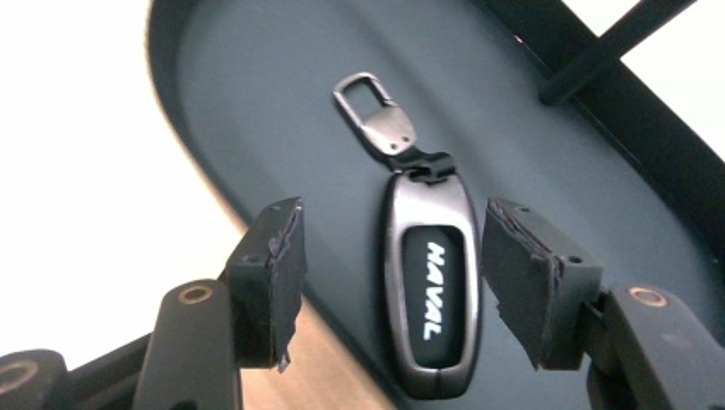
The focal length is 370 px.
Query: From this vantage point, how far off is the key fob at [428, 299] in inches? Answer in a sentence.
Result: The distance between the camera and the key fob at [428, 299] comes out to 5.5 inches.
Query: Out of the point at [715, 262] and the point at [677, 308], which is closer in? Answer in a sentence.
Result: Between the point at [715, 262] and the point at [677, 308], the lens is nearest to the point at [677, 308].
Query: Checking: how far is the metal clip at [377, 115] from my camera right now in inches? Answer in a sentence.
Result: The metal clip at [377, 115] is at a depth of 6.7 inches.
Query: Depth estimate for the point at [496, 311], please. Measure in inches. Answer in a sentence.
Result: From where the picture was taken, the point at [496, 311] is about 6.2 inches away.
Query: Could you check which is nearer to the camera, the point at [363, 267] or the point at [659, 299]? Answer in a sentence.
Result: Of the point at [363, 267] and the point at [659, 299], nearest the camera position is the point at [659, 299].
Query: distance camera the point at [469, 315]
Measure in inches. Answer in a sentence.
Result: The depth of the point at [469, 315] is 5.4 inches.
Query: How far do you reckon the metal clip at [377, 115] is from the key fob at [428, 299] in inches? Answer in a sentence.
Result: A straight line from the metal clip at [377, 115] to the key fob at [428, 299] would be 3.3 inches long.
